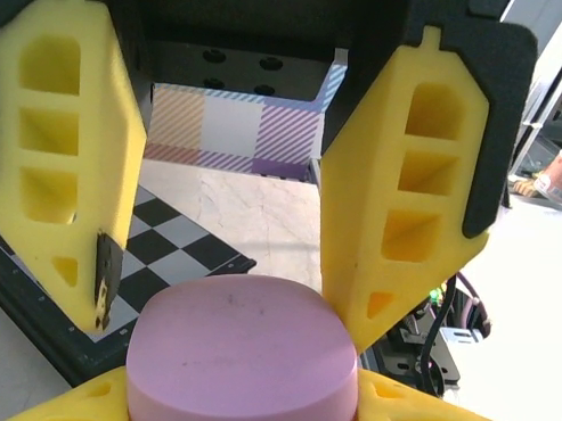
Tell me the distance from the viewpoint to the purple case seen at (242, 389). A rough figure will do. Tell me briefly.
6 centimeters or so.
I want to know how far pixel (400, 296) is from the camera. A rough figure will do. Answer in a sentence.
The depth is 9 centimeters.
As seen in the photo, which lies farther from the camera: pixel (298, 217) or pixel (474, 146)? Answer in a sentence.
The farther one is pixel (298, 217).
